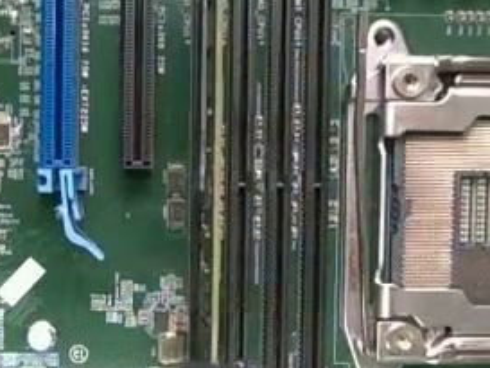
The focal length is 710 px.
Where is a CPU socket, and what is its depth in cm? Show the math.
Position in the image: (481, 205)
Endpoints: (480, 58), (480, 361)
Size in pixels = 361 - 58 = 303 px
Physical size ~ 8.4 cm
Distance = focal length * physical size / size in pixels = 710 * 8.4 / 303 = 19.7 cm
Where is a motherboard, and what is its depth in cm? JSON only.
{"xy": [90, 65], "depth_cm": 19.3}
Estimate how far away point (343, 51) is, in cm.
19.5
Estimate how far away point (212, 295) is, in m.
0.190
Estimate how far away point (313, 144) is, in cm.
19.3
